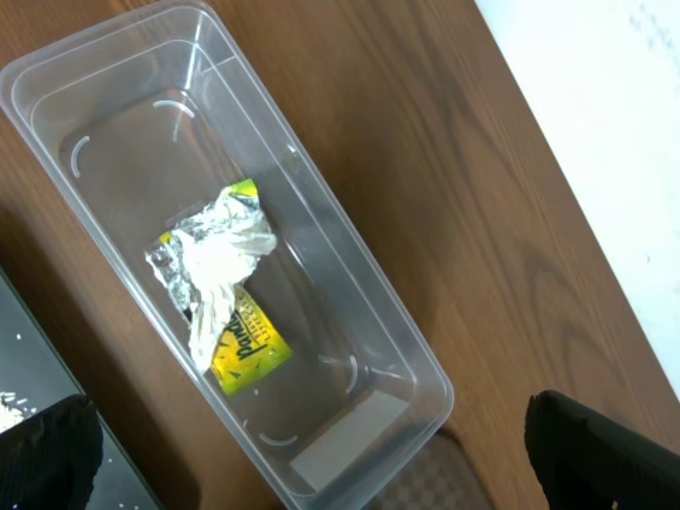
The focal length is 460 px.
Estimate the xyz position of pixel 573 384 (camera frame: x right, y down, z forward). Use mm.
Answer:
(244, 137, 499)

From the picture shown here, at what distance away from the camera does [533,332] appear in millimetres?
484

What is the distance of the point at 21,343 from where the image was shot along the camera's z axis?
0.29 metres

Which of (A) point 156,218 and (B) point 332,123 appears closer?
(A) point 156,218

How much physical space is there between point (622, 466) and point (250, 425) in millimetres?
322

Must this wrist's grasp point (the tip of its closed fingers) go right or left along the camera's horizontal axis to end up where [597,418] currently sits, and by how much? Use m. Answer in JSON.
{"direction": "right", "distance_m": 0.050}

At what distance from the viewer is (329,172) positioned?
405 mm

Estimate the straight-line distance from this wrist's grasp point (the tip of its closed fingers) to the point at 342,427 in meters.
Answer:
0.29

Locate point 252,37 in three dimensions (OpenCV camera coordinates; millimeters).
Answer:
(-75, -186, 389)

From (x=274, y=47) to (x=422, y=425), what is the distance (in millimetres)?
327

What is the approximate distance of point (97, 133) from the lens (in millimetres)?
326

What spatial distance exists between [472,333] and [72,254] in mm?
353

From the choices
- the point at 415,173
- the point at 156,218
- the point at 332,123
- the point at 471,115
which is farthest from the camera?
the point at 471,115

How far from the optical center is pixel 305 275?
384 millimetres

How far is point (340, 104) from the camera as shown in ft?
1.37

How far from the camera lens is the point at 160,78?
330 millimetres

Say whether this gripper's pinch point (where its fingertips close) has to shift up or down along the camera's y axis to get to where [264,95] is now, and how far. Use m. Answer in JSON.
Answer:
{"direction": "up", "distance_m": 0.131}

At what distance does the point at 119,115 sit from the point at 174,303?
150 millimetres

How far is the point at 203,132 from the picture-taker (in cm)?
36.0

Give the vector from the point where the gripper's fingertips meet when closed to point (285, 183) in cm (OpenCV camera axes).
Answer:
(-3.1, -8.4, 22.7)

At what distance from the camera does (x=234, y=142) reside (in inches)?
13.68

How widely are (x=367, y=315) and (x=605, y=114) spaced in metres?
0.32

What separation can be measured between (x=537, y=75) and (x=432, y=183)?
0.17m

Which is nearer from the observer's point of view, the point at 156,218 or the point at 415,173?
the point at 156,218

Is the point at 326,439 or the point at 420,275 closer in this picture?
the point at 326,439

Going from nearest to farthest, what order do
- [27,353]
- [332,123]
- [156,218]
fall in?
[27,353]
[156,218]
[332,123]

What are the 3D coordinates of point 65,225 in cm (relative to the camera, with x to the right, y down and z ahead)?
(-19.4, -2.1, 31.2)
